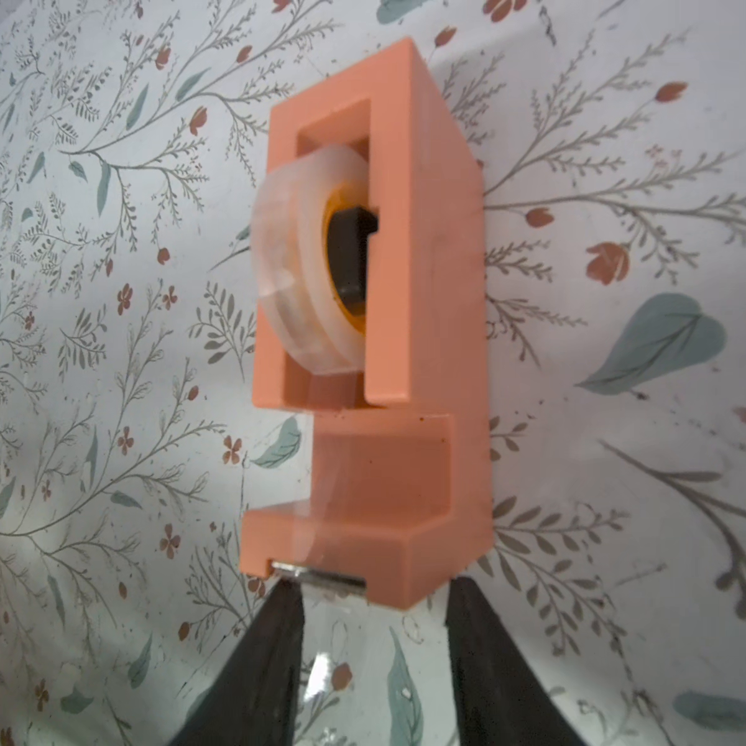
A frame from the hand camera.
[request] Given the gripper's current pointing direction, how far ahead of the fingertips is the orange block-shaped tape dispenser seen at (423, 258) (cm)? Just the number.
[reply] 2.9
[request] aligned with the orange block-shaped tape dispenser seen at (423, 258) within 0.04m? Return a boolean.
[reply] false
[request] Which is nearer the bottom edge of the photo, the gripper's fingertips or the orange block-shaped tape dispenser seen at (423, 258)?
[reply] the gripper's fingertips
